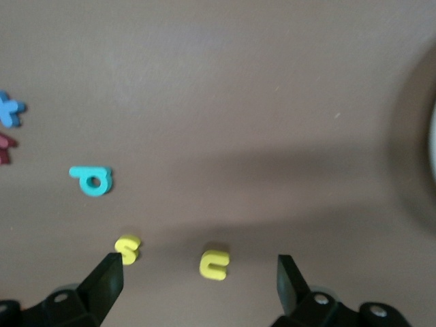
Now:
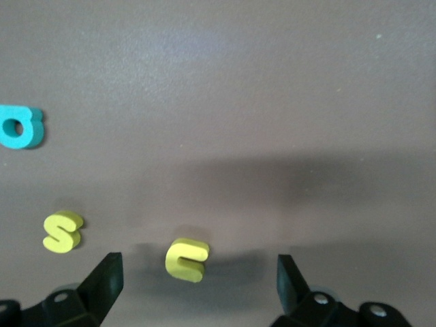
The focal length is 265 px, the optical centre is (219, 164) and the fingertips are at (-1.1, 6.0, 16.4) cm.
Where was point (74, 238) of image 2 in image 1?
[136, 254]
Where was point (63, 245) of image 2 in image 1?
[128, 259]
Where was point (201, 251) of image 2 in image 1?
[224, 259]
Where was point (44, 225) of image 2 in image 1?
[115, 246]
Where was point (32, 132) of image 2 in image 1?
[106, 184]
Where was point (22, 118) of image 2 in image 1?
[100, 175]
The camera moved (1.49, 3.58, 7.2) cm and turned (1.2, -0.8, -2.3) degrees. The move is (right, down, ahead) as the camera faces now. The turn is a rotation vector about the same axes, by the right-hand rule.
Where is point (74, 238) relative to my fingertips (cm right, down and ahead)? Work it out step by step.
Same point in image 1: (136, 254)
Lens distortion: small
Without the rotation = (136, 254) rotated by (-1.2, 0.8, 2.3) degrees = (136, 256)
Disparity in x = 136 − 74 = 62 px
Pixels from centre = 136 − 219 = -83 px
Depth = (focal length × move right − pixels from centre × move ahead) / disparity = (265 × 1.49 − (-83) × 7.2) / 62 = (394.85 − (-597.6)) / 62 = 992.45 / 62 = 16.0 cm
Right of the camera = (x − centre x) × depth / focal length = (74 − 219) × 16.0 / 265 = -8.8 cm
Down from the camera = (y − centre y) × depth / focal length = (238 − 164) × 16.0 / 265 = 4.5 cm
Offset = (right, down, depth) − fingertips = (-8.8, 4.5, 16.0) − (-1.1, 6.0, 16.4) = (-7.7, -1.5, -0.4) cm
Between the fingers? no
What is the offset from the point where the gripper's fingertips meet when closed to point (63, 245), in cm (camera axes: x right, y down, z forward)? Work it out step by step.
Same point in image 1: (128, 259)
Lens distortion: small
Without the rotation = (128, 259) rotated by (-1.2, 0.8, 2.3) degrees = (128, 261)
Disparity in x = 128 − 63 = 65 px
Pixels from centre = 128 − 219 = -91 px
Depth = (focal length × move right − pixels from centre × move ahead) / disparity = (265 × 1.49 − (-91) × 7.2) / 65 = (394.85 − (-655.2)) / 65 = 1050.05 / 65 = 16.2 cm
Right of the camera ≈ -9.7 cm
Down from the camera ≈ 5.0 cm
Offset = (right, down, depth) − fingertips = (-9.7, 5.0, 16.2) − (-1.1, 6.0, 16.4) = (-8.6, -1.0, -0.2) cm
Between the fingers? no
